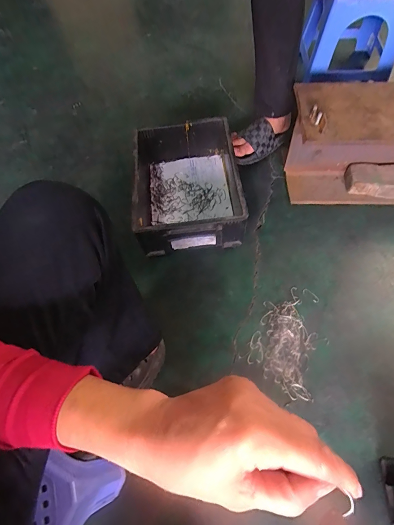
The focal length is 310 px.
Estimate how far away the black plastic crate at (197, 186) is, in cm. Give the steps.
Endpoints: (189, 121), (189, 248)
Real size ≈ 32.1 cm
Size in the image = 248 - 121 = 127 px
Distance = focal length · real size / size in the image = 310 · 32.1 / 127 = 78.4 cm
